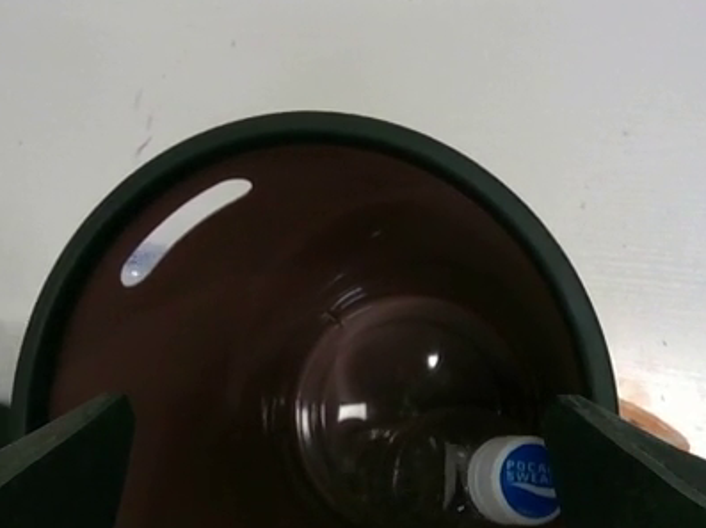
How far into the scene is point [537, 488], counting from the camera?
21.8 centimeters

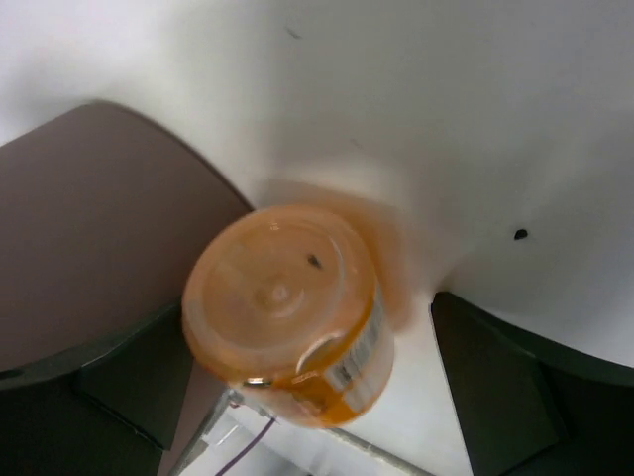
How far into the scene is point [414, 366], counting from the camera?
20.7 centimeters

